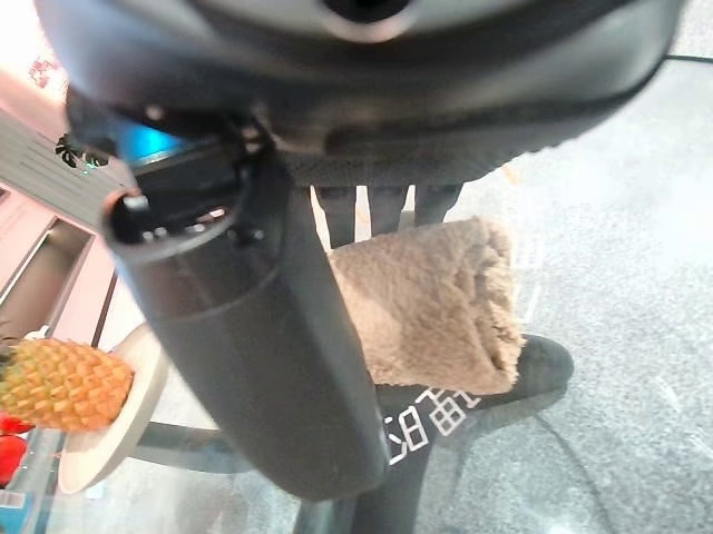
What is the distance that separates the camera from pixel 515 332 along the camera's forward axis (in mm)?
117

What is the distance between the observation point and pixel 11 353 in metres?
0.329

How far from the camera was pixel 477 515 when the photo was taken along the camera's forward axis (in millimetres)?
448

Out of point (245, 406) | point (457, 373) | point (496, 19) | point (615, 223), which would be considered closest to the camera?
point (496, 19)

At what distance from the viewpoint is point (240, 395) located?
0.063 m

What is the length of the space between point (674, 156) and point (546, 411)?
42.3 centimetres

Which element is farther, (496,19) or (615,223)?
(615,223)

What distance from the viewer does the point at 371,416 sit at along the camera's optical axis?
3.35 inches

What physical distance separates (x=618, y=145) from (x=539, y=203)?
0.479 feet

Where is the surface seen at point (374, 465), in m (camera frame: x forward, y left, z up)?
(0.090, -0.005, -0.050)

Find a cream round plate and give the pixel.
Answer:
(110, 432)

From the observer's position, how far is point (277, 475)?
8.1 centimetres

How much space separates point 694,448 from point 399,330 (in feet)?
1.510

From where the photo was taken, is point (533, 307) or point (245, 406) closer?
point (245, 406)

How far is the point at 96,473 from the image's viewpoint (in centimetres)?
30.0

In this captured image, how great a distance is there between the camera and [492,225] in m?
0.118

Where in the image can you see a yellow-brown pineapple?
[57,384]

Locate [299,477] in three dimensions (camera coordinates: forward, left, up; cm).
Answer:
(8.2, 1.4, -4.9)

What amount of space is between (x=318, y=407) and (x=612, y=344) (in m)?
0.515
